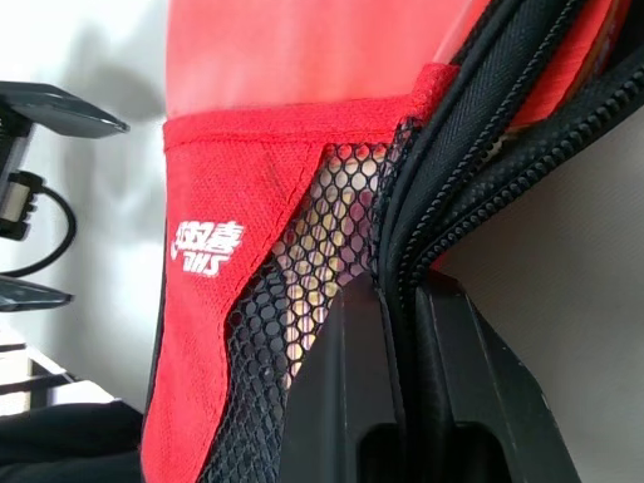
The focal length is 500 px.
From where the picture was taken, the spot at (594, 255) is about 0.100 m away.
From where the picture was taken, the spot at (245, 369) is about 0.118 m away.
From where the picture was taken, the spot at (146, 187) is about 0.276 m away.
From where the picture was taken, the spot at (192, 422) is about 0.134 m away.
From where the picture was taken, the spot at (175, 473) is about 0.137 m away.
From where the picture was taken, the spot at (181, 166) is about 0.149 m away.
